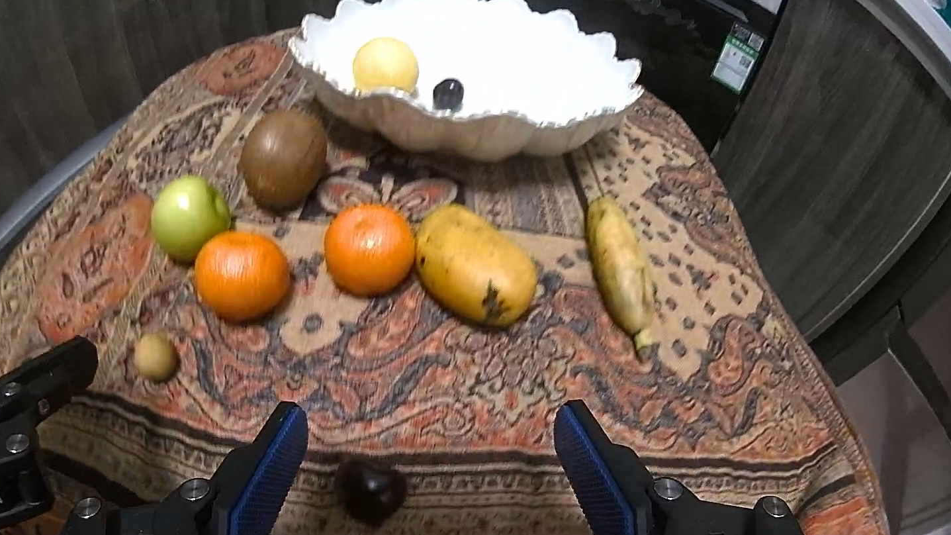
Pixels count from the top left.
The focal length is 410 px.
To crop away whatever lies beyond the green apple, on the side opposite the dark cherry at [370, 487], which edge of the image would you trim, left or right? left
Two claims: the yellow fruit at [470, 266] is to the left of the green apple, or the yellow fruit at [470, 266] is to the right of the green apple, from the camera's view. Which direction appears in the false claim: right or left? left
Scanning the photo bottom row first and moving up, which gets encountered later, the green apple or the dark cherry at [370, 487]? the green apple
